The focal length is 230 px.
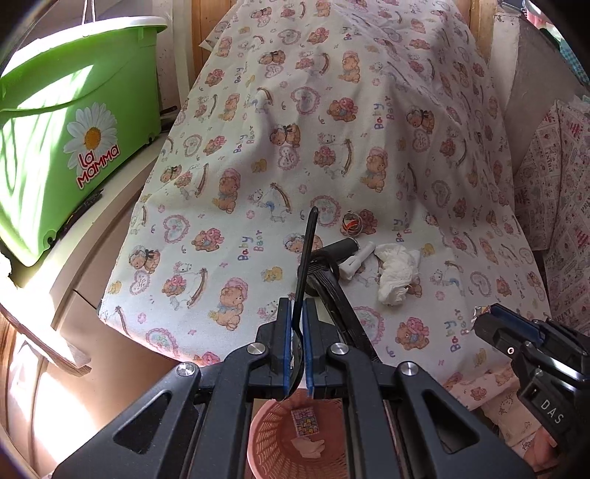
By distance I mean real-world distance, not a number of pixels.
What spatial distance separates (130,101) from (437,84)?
480 millimetres

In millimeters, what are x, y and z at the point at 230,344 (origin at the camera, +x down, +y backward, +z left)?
(74, -154, 47)

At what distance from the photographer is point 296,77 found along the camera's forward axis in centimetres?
21.3

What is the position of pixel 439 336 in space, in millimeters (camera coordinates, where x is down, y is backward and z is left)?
(79, -156, -128)

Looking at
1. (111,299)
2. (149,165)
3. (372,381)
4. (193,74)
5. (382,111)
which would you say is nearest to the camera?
(372,381)

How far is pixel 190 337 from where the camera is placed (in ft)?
0.507

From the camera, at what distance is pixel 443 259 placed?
206mm

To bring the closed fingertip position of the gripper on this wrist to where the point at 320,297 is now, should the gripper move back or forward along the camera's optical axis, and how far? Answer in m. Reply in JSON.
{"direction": "forward", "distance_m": 0.044}

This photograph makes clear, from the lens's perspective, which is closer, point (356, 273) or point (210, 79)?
point (356, 273)

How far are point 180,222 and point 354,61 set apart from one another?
27.4 centimetres

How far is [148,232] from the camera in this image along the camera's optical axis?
8.31 inches

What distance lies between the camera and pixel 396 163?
0.702 feet

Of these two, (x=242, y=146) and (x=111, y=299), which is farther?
(x=242, y=146)

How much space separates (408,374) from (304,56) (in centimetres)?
32.4

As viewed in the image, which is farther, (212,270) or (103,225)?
(103,225)

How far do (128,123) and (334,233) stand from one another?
39.0 cm

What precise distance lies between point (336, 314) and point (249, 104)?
24.7 centimetres

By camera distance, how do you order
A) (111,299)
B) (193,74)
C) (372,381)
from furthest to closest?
1. (193,74)
2. (111,299)
3. (372,381)

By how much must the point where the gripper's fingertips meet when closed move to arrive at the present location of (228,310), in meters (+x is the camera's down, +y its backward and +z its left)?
(0.018, -0.043, 0.052)

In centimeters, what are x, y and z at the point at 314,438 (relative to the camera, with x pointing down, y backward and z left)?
(44.5, -38.2, -4.9)

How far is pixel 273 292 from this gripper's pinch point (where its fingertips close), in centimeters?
5.9

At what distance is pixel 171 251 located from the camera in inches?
8.29

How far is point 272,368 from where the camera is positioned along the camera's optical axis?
0.240 feet

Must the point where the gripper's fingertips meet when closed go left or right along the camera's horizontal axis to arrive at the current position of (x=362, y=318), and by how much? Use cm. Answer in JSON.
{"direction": "right", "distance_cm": 5.6}

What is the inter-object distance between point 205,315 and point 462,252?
11.33 inches

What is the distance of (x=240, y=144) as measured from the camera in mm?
234

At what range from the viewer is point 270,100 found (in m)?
0.222
